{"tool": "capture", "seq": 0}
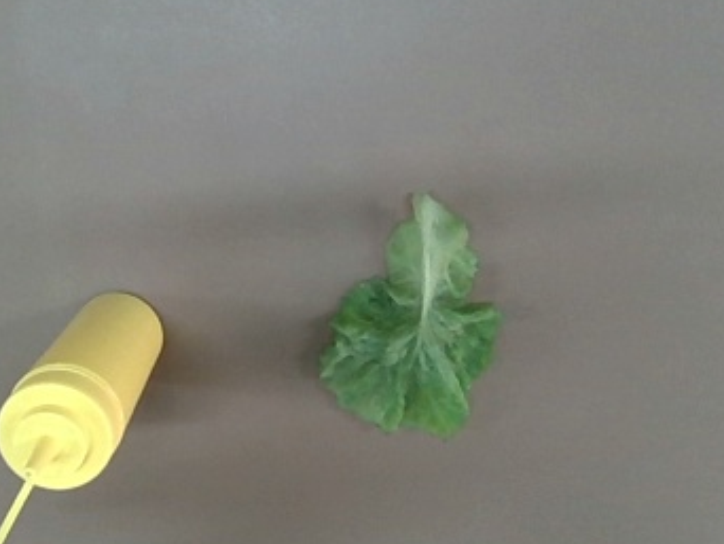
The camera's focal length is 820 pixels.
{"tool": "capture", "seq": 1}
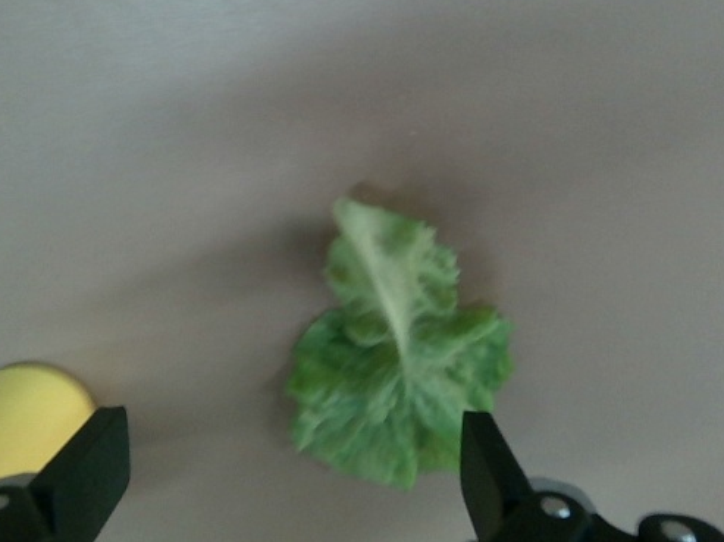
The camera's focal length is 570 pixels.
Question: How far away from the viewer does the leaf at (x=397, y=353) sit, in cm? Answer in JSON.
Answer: {"estimate_cm": 27.6}

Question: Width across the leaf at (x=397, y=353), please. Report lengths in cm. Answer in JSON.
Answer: {"estimate_cm": 10.7}

